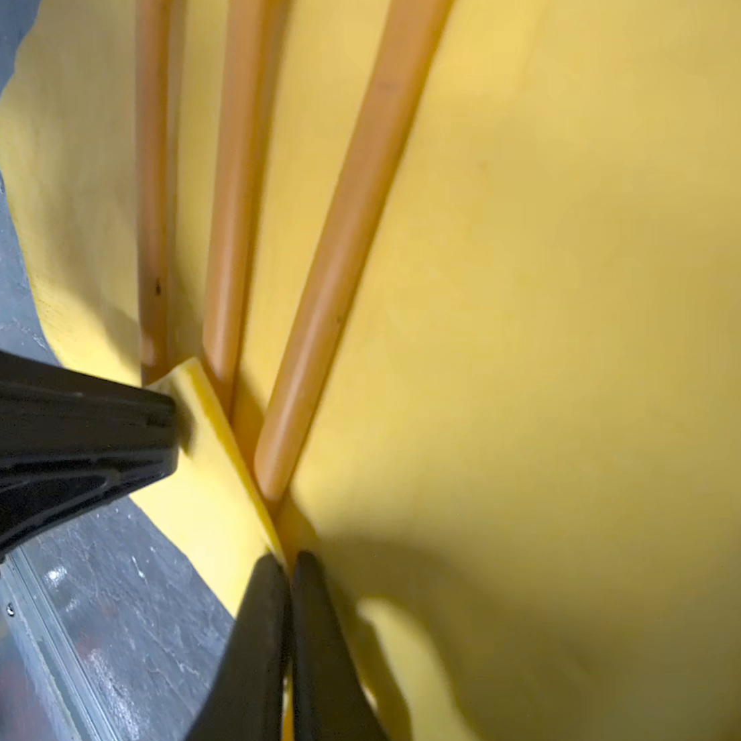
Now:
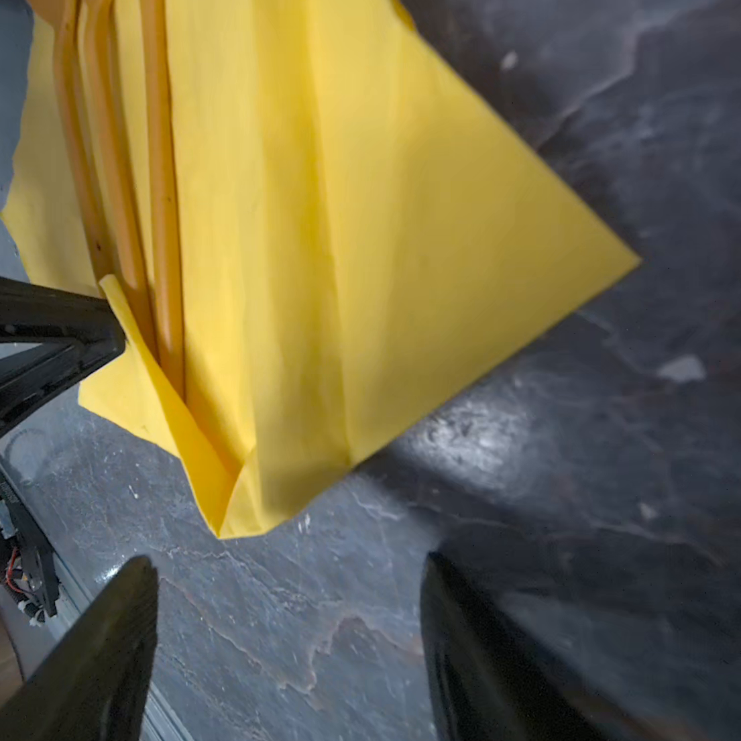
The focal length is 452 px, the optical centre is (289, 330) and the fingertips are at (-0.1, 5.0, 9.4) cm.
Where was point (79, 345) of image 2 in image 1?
[112, 472]
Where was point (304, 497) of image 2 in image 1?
out of view
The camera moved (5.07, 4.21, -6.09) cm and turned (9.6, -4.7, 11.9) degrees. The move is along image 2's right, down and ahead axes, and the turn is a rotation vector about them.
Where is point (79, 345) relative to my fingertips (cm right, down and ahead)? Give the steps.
Same point in image 1: (112, 472)
Lens distortion: small
Without the rotation = (112, 472) rotated by (-9.6, 4.7, -11.9) degrees = (184, 587)
Shift in y = 587 − 345 = 242 px
Pixels from centre = 587 − 330 = 257 px
Depth = (focal length × move down − pixels from centre × move ahead) ÷ shift = (452 × 4.21 − 257 × (-6.09)) ÷ 242 = (1902.92 − (-1565.13)) ÷ 242 = 3468.05 ÷ 242 = 14.3 cm
Right of the camera = (x − centre x) × depth ÷ focal length = (79 − 289) × 14.3 ÷ 452 = -6.6 cm
Down from the camera = (y − centre y) × depth ÷ focal length = (345 − 330) × 14.3 ÷ 452 = 0.5 cm
Offset = (right, down, depth) − fingertips = (-6.6, 0.5, 14.3) − (-0.1, 5.0, 9.4) = (-6.5, -4.5, 4.9) cm
Would the fingertips close on that exact spot? no
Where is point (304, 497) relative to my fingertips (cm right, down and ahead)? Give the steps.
Same point in image 1: out of view, so can't triangulate
Depth by eye ≈ 10.3 cm
Right of the camera ≈ 0.4 cm
Down from the camera ≈ 3.6 cm
Offset = (right, down, depth) − fingertips = (0.4, 3.6, 10.3) − (-0.1, 5.0, 9.4) = (0.5, -1.4, 0.9) cm
Would the fingertips close on that exact spot? maybe
